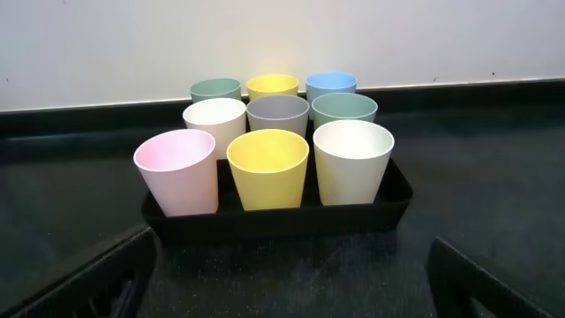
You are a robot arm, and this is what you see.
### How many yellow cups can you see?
There are two yellow cups.

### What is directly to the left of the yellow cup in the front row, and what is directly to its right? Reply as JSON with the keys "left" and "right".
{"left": "pink cup", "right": "white cup"}

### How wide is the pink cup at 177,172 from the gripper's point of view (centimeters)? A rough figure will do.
Looks like 7 centimeters.

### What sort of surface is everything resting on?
Everything is resting on a dark, black surface in front of a pale wall.

